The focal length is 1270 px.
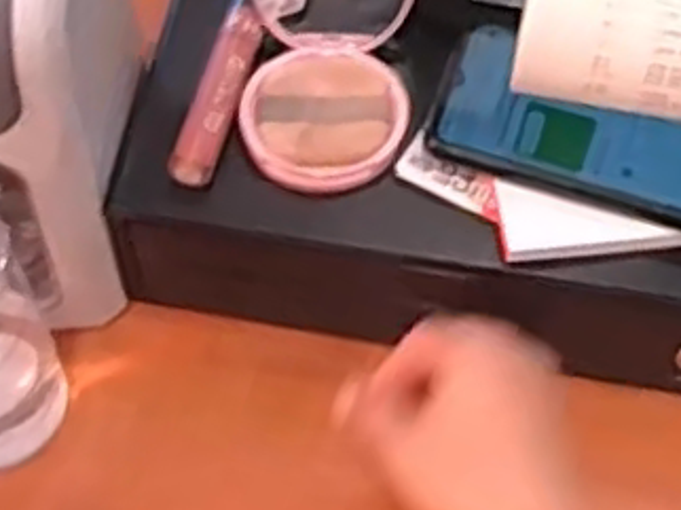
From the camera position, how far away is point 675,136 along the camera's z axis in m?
0.532

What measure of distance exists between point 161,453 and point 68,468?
0.043m

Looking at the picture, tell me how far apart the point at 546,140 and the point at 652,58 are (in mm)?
61

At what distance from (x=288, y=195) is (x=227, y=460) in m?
0.127

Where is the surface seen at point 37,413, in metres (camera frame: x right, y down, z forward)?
(-0.136, 0.071, 0.566)

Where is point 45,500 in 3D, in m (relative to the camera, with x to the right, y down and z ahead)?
(-0.133, 0.111, 0.570)

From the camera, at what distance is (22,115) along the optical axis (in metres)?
0.481

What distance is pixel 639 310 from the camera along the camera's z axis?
544mm

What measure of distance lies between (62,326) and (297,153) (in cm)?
14.4

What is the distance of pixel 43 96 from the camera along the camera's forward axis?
1.563ft

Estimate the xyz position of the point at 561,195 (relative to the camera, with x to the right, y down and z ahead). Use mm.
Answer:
(91, -24, 529)

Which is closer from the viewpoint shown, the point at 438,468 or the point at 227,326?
the point at 438,468

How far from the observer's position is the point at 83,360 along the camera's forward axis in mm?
606

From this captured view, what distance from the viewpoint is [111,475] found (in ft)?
1.890

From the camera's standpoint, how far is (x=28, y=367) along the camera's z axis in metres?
0.553

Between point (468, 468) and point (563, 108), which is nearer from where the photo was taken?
point (468, 468)

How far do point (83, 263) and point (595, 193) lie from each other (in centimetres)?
22.5

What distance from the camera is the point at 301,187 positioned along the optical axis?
21.24 inches

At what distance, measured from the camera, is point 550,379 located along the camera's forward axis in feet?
1.547

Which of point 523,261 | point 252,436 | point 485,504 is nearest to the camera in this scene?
point 485,504

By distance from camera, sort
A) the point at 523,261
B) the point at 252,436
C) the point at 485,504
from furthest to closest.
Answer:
1. the point at 252,436
2. the point at 523,261
3. the point at 485,504

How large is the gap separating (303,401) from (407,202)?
0.373 ft
